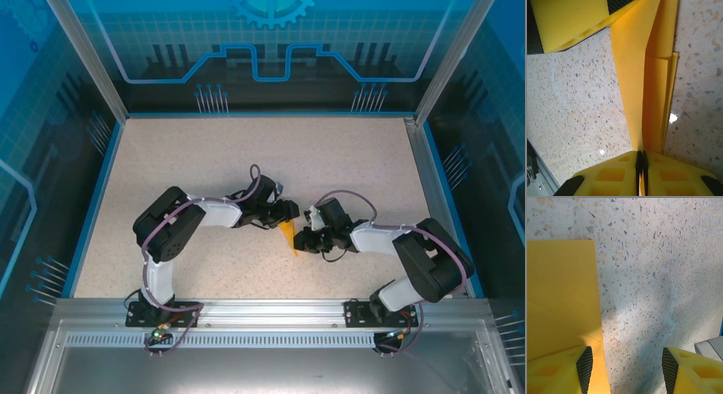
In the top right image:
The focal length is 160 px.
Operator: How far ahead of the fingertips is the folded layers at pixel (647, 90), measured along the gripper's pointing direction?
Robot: 0.8 cm
